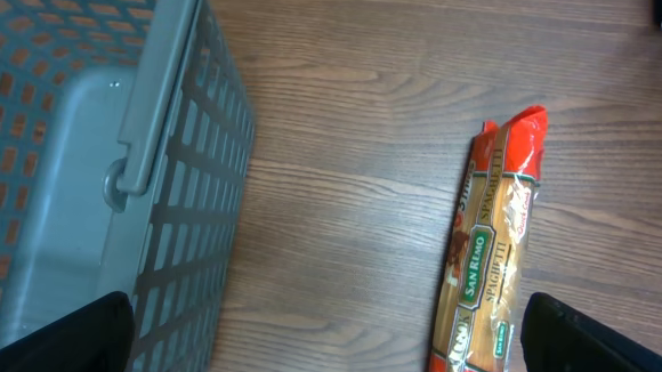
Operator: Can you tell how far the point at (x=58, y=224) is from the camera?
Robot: about 42.1cm
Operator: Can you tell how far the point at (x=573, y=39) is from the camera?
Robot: about 41.9cm
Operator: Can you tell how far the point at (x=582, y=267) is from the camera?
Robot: about 38.9cm
